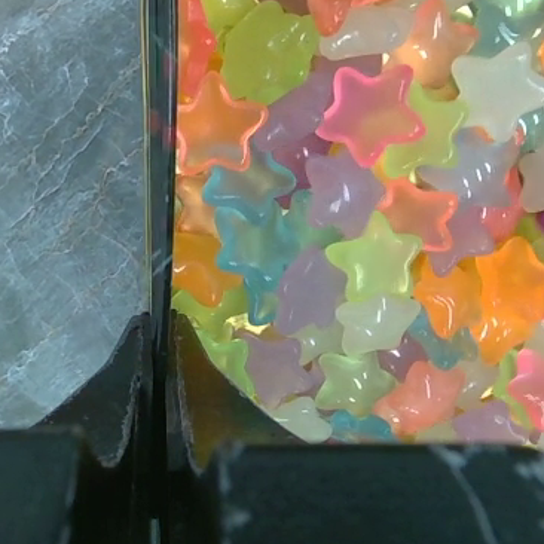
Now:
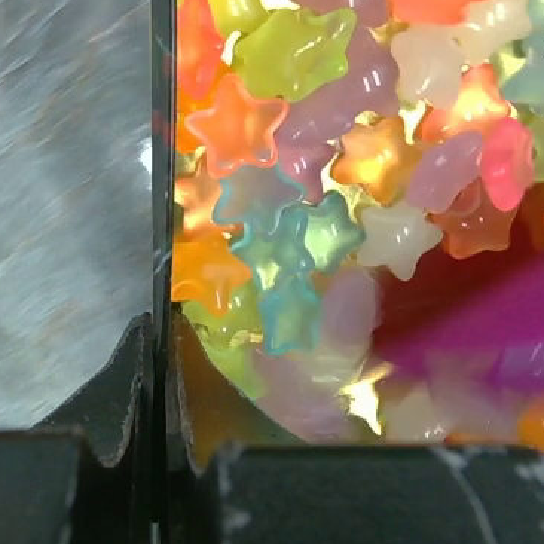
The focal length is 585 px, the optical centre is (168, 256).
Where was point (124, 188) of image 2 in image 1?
[132, 284]
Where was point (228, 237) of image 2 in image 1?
moved
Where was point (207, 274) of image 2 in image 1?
moved
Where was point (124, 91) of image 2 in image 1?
[130, 210]
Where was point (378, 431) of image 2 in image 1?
hidden
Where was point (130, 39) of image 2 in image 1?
[134, 171]
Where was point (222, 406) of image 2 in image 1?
on the gripper
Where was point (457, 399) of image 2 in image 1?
hidden
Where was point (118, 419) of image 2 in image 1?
on the gripper
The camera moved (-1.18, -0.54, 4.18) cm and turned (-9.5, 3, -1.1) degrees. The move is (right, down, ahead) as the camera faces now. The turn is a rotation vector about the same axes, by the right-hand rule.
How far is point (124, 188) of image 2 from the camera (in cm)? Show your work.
Same point in image 1: (132, 284)
Lens distortion: small
Corrected for the turn = (132, 284) rotated by (9.5, -3, 1.1) degrees = (101, 186)
Shift in x = 101 − 124 = -23 px
Pixels from centre = 101 − 168 = -67 px
Depth = (focal length × move right − pixels from centre × move ahead) / shift = (585 × (-1.18) − (-67) × 4.18) / (-23) = (-690.3 − (-280.06)) / (-23) = -410.24 / (-23) = 17.8 cm
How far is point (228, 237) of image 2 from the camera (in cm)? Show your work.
Same point in image 1: it moved, so can't triangulate
Depth ≈ 15.2 cm
